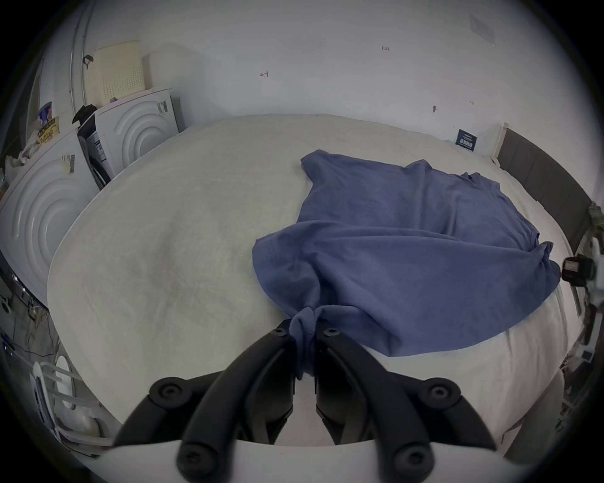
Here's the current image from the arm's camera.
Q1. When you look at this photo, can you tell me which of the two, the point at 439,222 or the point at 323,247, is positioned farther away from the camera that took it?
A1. point at 439,222

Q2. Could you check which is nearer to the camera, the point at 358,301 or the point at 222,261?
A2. point at 358,301

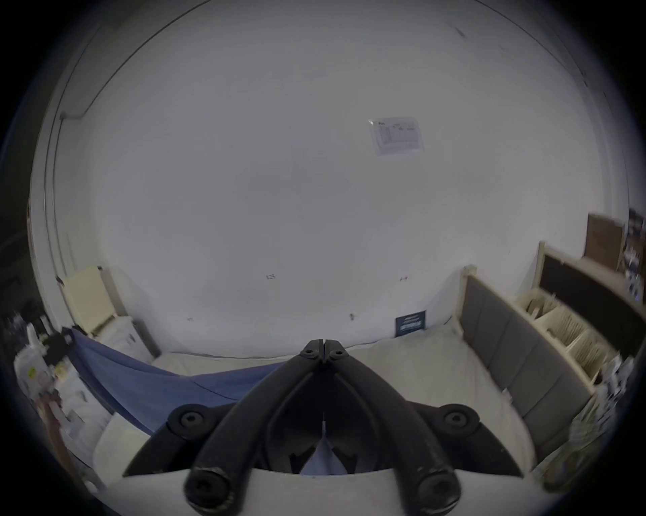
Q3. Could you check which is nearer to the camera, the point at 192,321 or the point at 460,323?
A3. point at 460,323

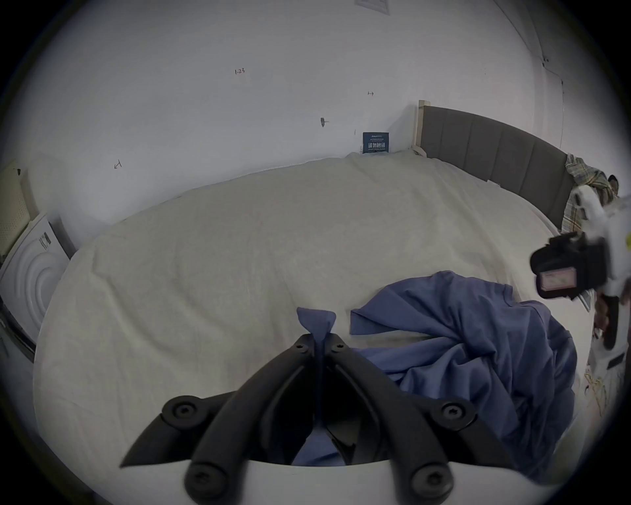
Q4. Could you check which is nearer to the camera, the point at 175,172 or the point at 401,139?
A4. point at 175,172

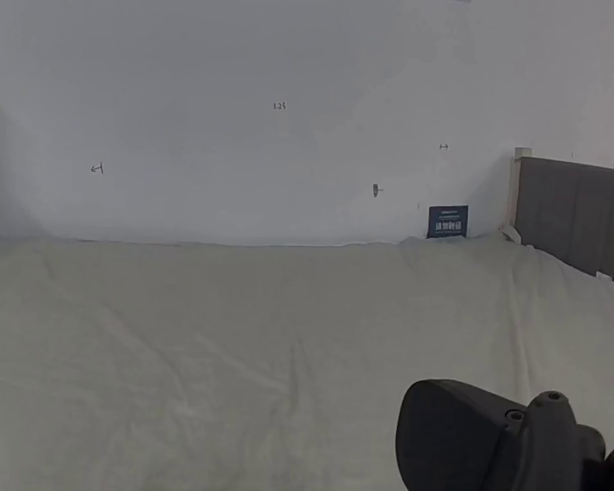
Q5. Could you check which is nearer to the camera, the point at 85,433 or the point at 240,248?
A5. point at 85,433

